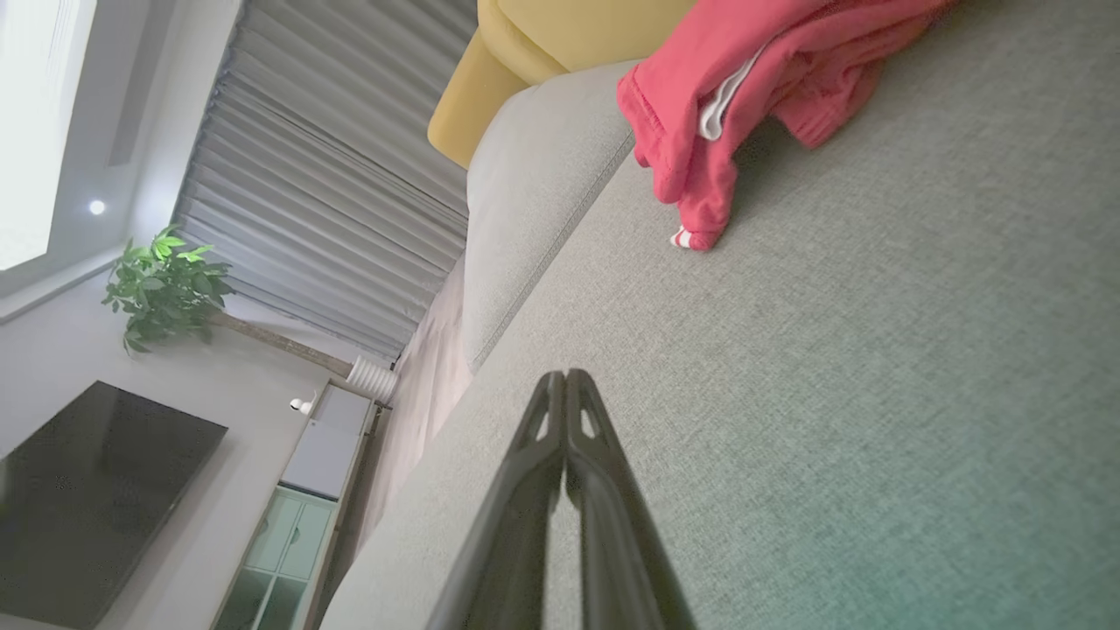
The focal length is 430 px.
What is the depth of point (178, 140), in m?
3.011
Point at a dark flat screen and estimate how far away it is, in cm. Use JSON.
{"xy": [96, 499], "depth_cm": 190.4}
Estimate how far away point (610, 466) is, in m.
0.072
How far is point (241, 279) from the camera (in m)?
3.652
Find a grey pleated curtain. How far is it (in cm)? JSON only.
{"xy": [324, 202], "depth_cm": 344.3}
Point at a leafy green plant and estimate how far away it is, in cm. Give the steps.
Pixel: (162, 284)
Edges: (139, 351), (187, 246)
Span in pixels = sqrt((187 - 139)**2 + (351 - 246)**2) = 115 px
Actual span ~ 78.8 cm
Distance from the camera = focal length * actual span / span in pixels = 430 * 78.8 / 115 = 294.6 cm
